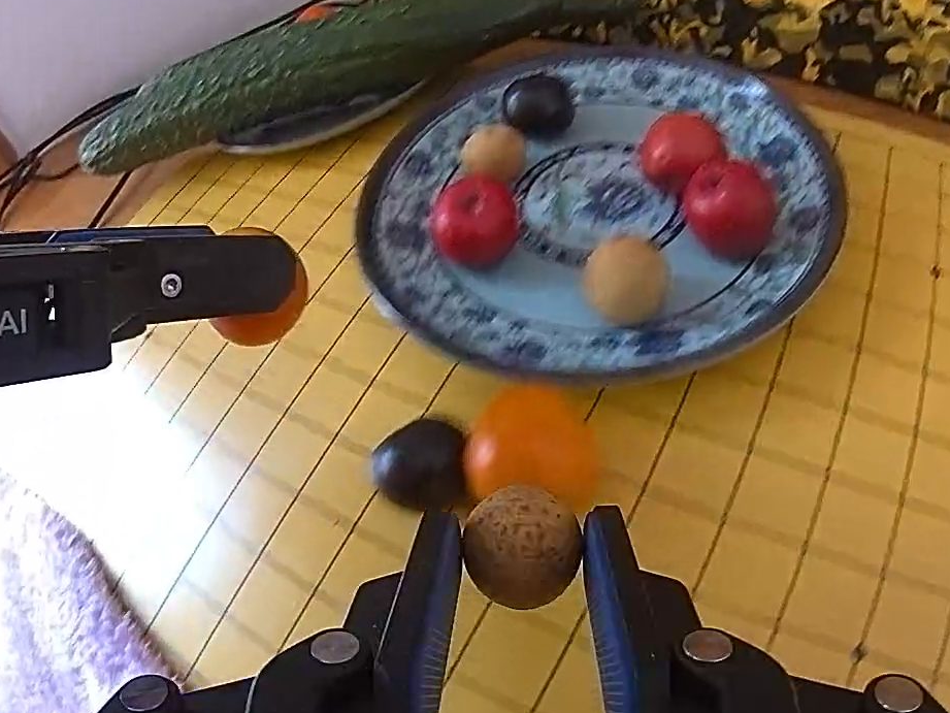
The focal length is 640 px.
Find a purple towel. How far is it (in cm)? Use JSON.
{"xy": [9, 600], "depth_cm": 16.6}
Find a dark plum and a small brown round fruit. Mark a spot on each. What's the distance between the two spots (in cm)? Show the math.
Dark plum: pixel (419, 462), depth ≈ 16.0 cm
Small brown round fruit: pixel (522, 545), depth ≈ 11.2 cm
Offset across the image ≈ 2.8 cm
Depth offset = 16.0 - 11.2 = 4.8 cm
Total distance = sqrt(offset across the image^2 + depth offset^2) = sqrt(2.8^2 + 4.8^2) = 5.6 cm
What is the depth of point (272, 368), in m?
0.216
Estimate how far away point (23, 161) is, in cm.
37.2
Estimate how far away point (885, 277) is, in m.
0.191
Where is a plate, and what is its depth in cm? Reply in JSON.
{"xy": [748, 286], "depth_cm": 18.9}
